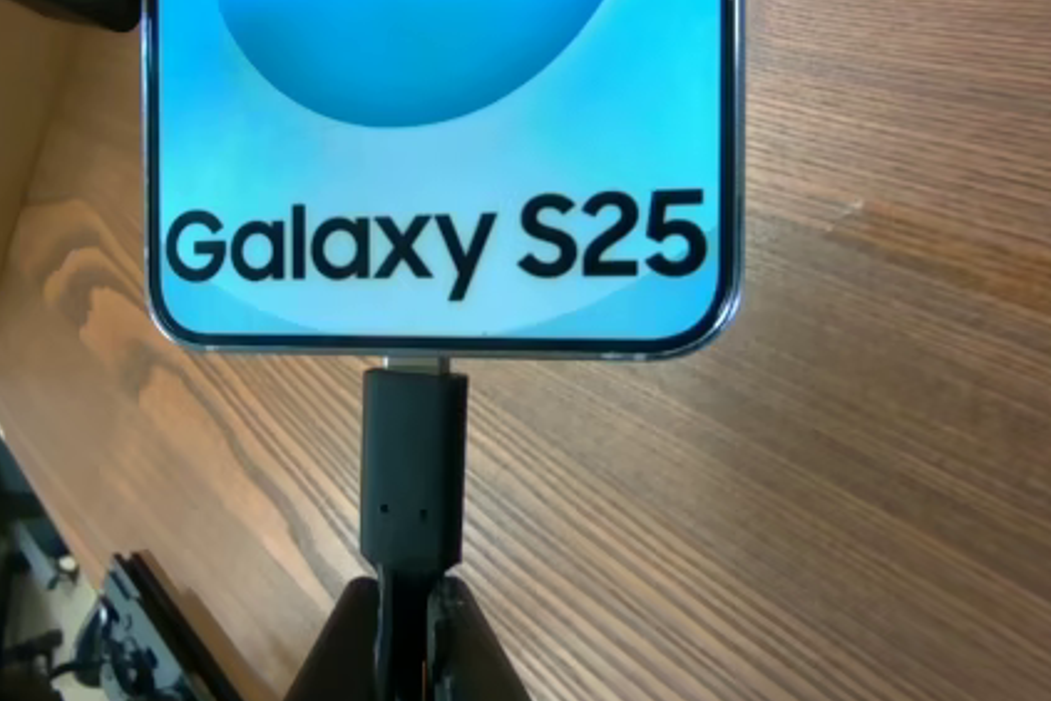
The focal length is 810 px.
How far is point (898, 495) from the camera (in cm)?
25.9
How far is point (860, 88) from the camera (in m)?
0.285
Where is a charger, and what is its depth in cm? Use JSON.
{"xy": [411, 461], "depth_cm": 9.2}
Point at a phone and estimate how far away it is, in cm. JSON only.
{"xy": [443, 123], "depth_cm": 8.9}
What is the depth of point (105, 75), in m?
0.715
